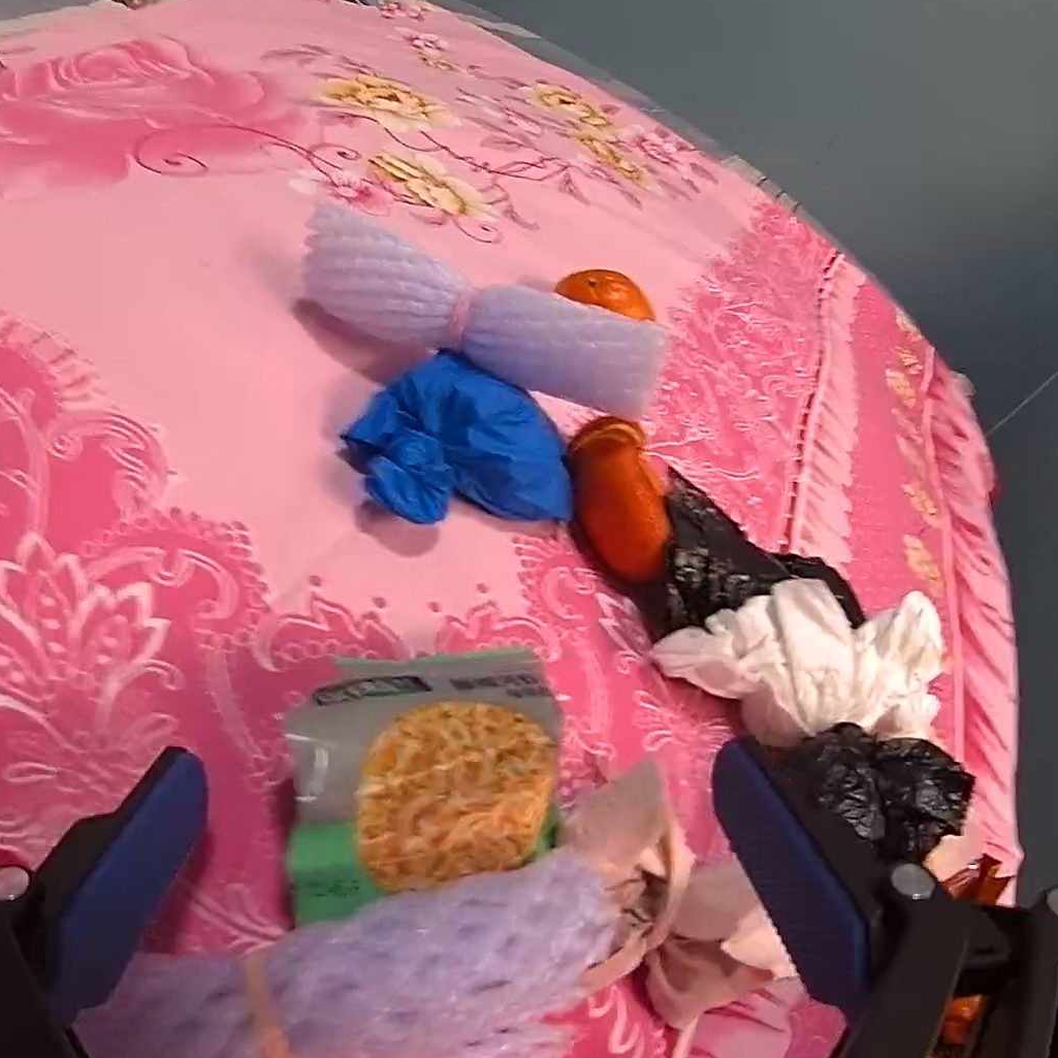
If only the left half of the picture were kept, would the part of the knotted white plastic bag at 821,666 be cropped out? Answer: yes
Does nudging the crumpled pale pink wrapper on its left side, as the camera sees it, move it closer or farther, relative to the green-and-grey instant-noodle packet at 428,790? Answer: farther
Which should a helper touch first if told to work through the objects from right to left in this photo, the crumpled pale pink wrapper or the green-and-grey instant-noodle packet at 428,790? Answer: the crumpled pale pink wrapper
